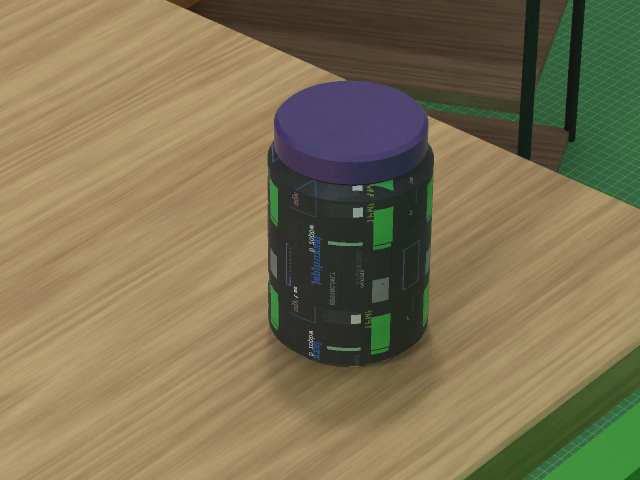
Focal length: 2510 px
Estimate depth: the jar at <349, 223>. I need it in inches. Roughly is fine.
42 inches, roughly.
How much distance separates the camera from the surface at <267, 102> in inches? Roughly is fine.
The depth is 51 inches.
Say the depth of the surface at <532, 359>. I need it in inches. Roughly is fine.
Around 44 inches.
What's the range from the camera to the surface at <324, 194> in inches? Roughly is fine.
The surface at <324, 194> sits about 42 inches away.
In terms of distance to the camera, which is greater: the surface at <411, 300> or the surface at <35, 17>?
Farther: the surface at <35, 17>
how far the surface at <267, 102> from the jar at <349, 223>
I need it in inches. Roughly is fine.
It's about 10 inches.
